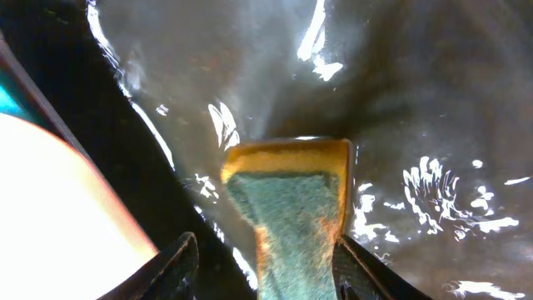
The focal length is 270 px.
How far in front of the end effector tip, along its axis, is the wet sponge? Answer: About 16 millimetres.
lateral/vertical alignment correction for the wet sponge Answer: 8 millimetres right and 19 millimetres up, roughly.
